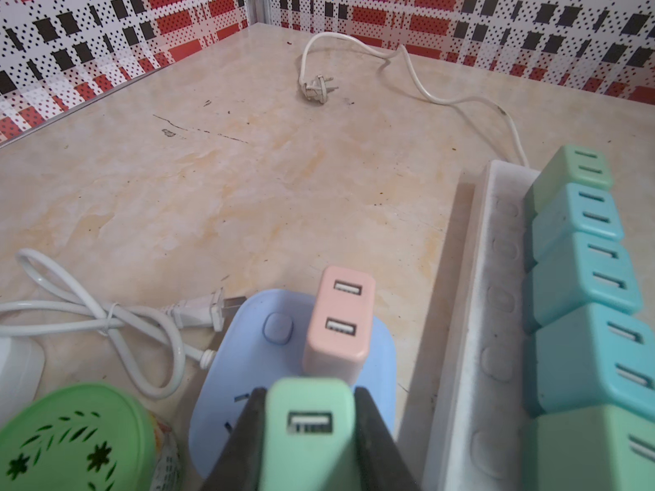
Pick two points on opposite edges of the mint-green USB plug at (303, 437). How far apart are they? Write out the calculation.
Actual size: about 2.4 cm
Edge pixels: (264, 437), (354, 437)
Size in the image = 354 - 264 = 90 px
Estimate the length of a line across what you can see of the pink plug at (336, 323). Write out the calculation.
Actual size: about 2.6 cm
Edge pixels: (310, 317), (371, 332)
Size in the image = sqrt((371 - 310)^2 + (332 - 317)^2) = 63 px
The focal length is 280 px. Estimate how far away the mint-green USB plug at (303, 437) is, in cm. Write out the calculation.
Depth = focal length * actual size / size in the image = 280 * 2.4 / 90 = 7.5 cm
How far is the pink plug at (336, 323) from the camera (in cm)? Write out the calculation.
Depth = focal length * actual size / size in the image = 280 * 2.6 / 63 = 11.6 cm
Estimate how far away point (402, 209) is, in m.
0.262
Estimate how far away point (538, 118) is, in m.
0.358
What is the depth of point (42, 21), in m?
0.366
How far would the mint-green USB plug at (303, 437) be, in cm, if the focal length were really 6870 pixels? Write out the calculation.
Depth = focal length * actual size / size in the image = 6870 * 2.4 / 90 = 183.2 cm
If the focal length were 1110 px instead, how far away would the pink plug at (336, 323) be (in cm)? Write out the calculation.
Depth = focal length * actual size / size in the image = 1110 * 2.6 / 63 = 45.8 cm
